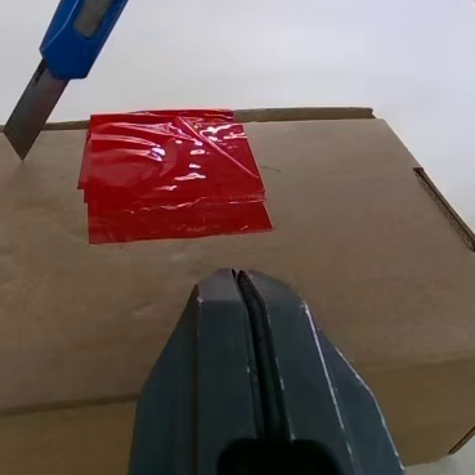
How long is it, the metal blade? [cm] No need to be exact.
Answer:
2 centimetres or so.
